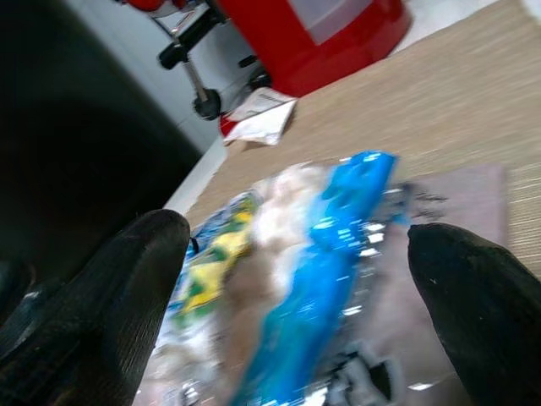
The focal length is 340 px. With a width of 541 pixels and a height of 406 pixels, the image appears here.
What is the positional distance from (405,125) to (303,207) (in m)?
0.101

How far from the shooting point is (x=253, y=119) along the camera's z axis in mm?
373

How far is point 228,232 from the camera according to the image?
149mm

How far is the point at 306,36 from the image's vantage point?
33.3cm

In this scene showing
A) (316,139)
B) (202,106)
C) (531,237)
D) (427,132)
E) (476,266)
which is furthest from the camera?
(202,106)

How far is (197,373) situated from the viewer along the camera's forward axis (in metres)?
0.111

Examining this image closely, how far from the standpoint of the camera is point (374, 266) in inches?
4.64

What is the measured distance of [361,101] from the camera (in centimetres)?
26.5

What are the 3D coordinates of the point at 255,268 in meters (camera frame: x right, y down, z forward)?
(-0.006, 0.026, 0.129)

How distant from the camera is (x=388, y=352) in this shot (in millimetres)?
96

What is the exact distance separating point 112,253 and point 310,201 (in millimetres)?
82

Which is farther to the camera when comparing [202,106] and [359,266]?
[202,106]

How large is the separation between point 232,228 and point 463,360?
9.8cm

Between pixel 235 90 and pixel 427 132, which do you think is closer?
pixel 427 132

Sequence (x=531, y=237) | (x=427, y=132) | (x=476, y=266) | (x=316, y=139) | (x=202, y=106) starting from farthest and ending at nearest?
(x=202, y=106) → (x=316, y=139) → (x=427, y=132) → (x=531, y=237) → (x=476, y=266)

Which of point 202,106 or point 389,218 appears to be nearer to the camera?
point 389,218

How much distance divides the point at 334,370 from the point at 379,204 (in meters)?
0.060

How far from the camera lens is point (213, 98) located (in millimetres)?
468

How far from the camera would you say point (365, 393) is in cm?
9.1

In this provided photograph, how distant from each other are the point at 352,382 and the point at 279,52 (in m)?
0.331

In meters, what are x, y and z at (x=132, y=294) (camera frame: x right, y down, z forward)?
(-0.027, 0.018, 0.066)

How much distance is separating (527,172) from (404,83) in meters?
0.143

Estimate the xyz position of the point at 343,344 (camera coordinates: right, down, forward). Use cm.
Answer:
(2.2, 4.4, 10.3)
